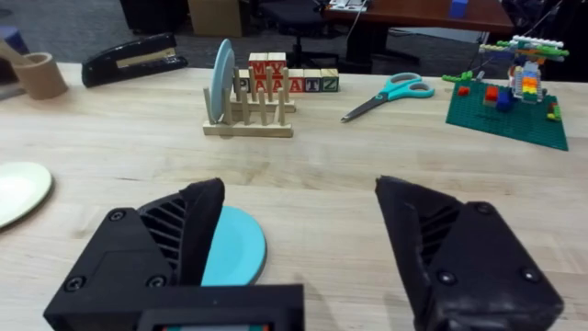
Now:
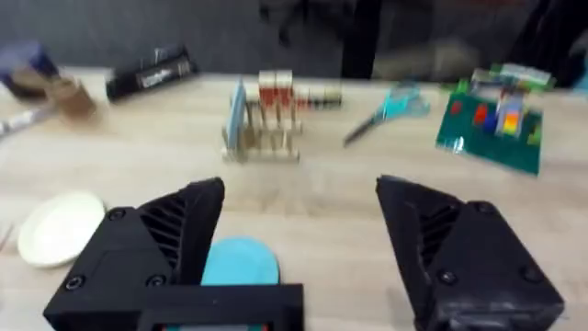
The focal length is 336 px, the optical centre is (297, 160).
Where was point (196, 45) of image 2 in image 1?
hidden
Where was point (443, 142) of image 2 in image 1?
[454, 119]
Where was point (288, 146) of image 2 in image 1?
[280, 121]
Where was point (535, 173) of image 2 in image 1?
[564, 148]
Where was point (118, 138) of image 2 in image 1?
[88, 117]
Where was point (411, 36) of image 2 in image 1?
hidden
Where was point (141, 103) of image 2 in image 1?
[119, 88]
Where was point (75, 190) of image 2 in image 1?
[25, 163]
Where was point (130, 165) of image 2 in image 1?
[96, 140]
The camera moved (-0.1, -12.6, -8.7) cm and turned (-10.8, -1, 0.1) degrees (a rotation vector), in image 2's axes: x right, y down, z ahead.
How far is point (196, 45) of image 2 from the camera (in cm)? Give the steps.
Same point in image 1: hidden, so can't triangulate
Depth ≈ 234.5 cm
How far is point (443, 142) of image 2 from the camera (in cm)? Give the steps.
Same point in image 1: (454, 119)
Lens distortion: small
Corrected for the turn = (454, 119) rotated by (10.8, 1, -0.1) degrees = (468, 51)
Shift in y = 51 − 142 = -91 px
Pixels from centre = 51 − 160 = -109 px
Depth = (focal length × move down − pixels from centre × move ahead) ÷ shift = (336 × (-12.6) − (-109) × (-8.7)) ÷ (-91) = (-4233.6 − 948.3) ÷ (-91) = -5181.9 ÷ (-91) = 56.9 cm
